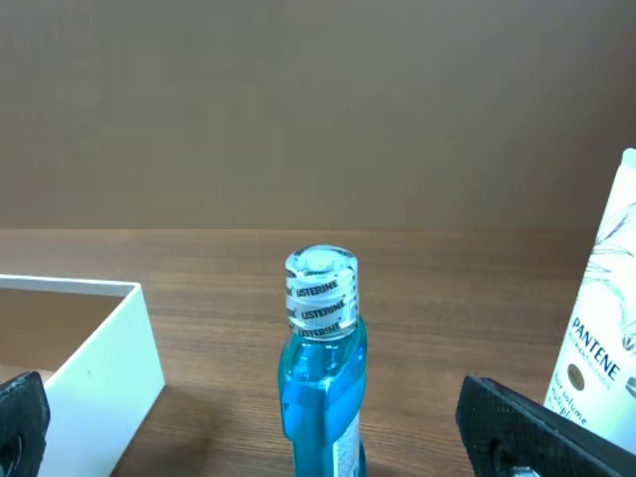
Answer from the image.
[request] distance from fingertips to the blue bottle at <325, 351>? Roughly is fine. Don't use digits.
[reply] nine centimetres
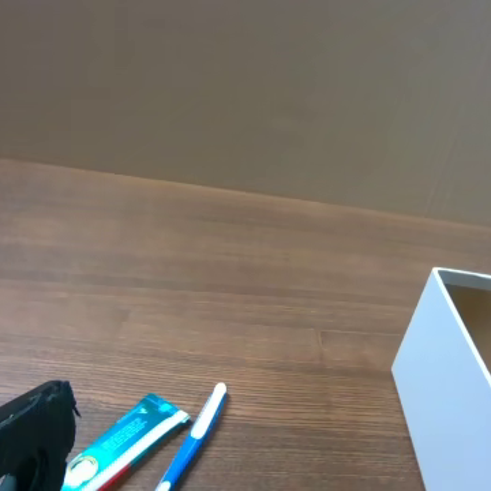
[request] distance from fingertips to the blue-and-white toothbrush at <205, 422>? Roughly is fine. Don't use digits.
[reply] twenty centimetres
